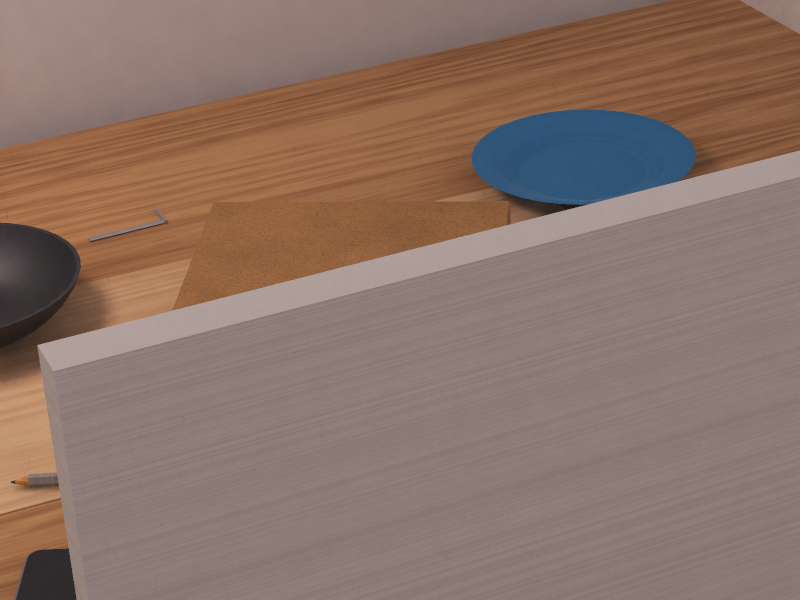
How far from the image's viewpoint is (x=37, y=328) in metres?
1.45

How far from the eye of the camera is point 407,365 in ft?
2.50

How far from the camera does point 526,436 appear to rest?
2.628 ft

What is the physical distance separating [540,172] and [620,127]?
91 millimetres

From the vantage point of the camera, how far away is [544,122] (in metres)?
1.72

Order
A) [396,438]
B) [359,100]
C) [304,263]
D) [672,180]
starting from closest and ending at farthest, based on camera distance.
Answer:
[396,438]
[304,263]
[672,180]
[359,100]

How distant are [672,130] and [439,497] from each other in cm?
93.3

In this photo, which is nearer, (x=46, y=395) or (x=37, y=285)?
(x=46, y=395)

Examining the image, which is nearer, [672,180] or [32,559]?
[32,559]

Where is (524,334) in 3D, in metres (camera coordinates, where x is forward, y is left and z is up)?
(0.779, -0.046, -0.013)

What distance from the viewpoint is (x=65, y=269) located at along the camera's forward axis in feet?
4.93

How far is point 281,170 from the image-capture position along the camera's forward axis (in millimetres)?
1699

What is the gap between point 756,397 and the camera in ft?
2.77

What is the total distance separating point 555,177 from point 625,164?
0.196 feet

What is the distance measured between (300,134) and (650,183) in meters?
0.32

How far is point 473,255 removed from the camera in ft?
2.49

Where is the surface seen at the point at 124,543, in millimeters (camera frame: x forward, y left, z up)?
(744, 98, -87)
